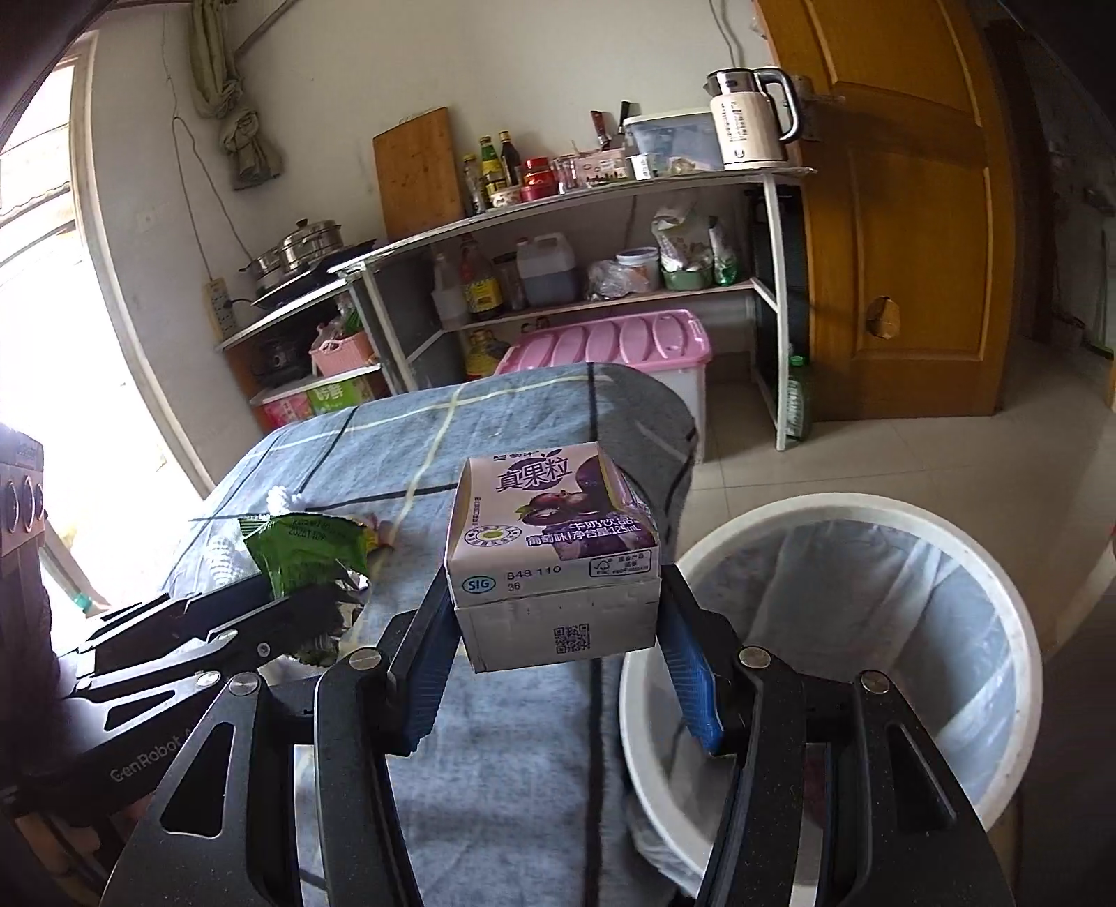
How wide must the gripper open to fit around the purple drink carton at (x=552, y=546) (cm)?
4.9 centimeters
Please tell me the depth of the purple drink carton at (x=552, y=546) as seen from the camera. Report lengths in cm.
9.6 centimeters
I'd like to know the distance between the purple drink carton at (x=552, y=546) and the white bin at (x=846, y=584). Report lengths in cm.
26.0 centimeters
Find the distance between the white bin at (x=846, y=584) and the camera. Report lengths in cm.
24.3 centimeters
